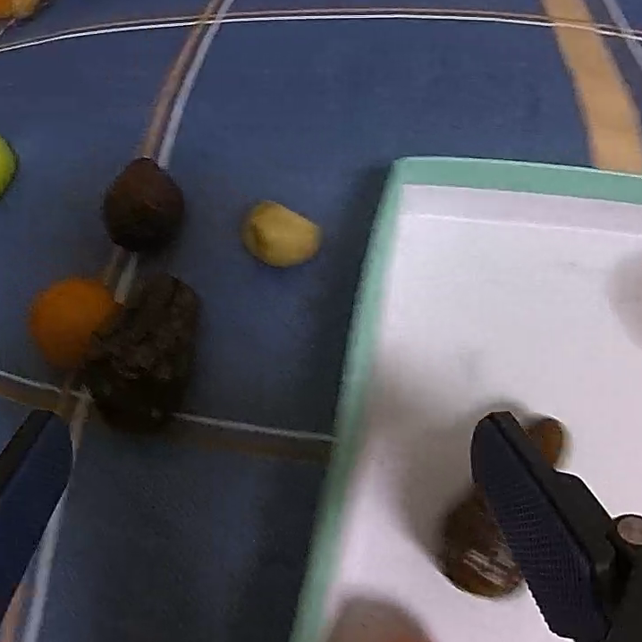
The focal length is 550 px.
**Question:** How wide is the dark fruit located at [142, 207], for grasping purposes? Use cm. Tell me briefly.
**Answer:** It measures about 3.4 centimetres.

